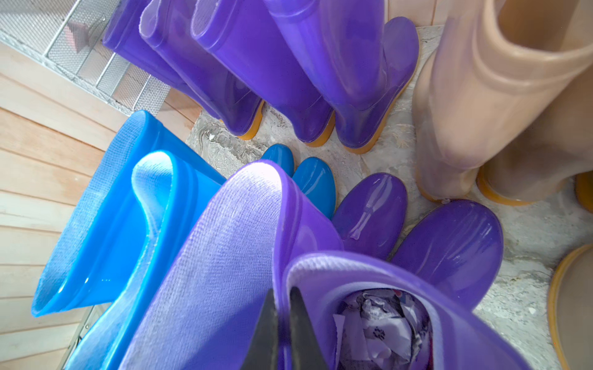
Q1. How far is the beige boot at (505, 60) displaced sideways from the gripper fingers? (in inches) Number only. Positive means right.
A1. 3.6

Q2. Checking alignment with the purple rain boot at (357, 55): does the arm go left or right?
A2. right

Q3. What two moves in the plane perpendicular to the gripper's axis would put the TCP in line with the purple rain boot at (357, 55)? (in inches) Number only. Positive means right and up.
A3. (2.9, 4.0)

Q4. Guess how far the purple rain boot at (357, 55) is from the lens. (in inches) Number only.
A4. 8.5

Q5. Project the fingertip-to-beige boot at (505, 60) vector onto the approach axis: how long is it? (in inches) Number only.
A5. 1.4

